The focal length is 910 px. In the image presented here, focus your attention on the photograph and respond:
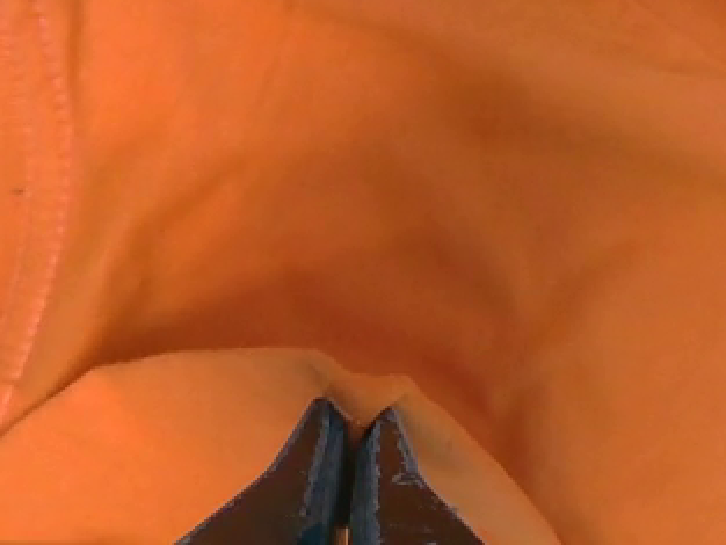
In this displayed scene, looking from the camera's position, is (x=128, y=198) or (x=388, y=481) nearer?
(x=388, y=481)

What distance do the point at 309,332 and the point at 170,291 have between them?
1.46 inches

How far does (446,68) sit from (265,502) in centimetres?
14.3

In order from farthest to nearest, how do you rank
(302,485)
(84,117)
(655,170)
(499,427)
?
1. (499,427)
2. (655,170)
3. (84,117)
4. (302,485)

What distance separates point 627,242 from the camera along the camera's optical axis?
0.24 m

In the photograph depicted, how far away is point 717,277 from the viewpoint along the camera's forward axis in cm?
24.6

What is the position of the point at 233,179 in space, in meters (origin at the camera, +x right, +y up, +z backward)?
(-0.031, 0.022, -0.221)

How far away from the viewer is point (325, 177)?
22.4cm

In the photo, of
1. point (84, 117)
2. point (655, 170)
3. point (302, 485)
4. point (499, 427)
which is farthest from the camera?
point (499, 427)

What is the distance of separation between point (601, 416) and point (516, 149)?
0.272 ft

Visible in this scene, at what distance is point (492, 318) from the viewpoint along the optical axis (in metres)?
0.24

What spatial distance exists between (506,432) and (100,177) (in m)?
0.13

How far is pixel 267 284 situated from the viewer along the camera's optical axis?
23.1 centimetres

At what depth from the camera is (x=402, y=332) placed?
0.789 feet

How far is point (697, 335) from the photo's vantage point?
0.25 metres

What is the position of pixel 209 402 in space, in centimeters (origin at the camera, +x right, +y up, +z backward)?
(-3.5, -3.0, -20.8)

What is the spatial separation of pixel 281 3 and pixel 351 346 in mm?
88

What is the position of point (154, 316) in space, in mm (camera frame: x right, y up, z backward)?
(-52, -11, -230)

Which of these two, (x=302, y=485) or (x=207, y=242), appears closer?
(x=302, y=485)

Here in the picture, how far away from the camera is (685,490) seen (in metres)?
0.27

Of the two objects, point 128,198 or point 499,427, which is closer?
point 128,198

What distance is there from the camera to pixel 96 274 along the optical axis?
222 millimetres

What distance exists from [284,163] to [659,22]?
96 millimetres
